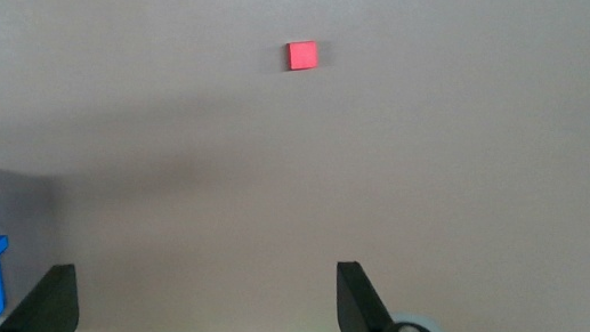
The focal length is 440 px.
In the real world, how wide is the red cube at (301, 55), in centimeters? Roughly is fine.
Around 4cm across.

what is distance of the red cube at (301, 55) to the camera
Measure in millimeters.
602mm from the camera.

